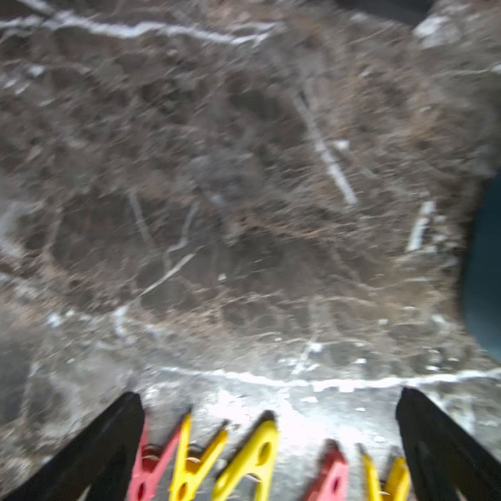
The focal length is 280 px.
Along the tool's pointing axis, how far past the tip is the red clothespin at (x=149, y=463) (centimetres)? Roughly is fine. 4 centimetres along the approach axis.
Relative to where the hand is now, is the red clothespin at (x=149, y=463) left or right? I'm going with left.
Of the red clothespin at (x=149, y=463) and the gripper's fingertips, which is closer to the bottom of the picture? The red clothespin at (x=149, y=463) is closer to the bottom edge than the gripper's fingertips.
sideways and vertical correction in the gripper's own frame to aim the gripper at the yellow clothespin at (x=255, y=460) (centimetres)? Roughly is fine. Shift 1 centimetre left and 11 centimetres down.
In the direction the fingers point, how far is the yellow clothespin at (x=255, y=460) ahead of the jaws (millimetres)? Still 40 millimetres.
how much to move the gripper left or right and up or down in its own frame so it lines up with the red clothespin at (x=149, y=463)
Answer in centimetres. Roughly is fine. The gripper should go 8 centimetres left and 11 centimetres down.
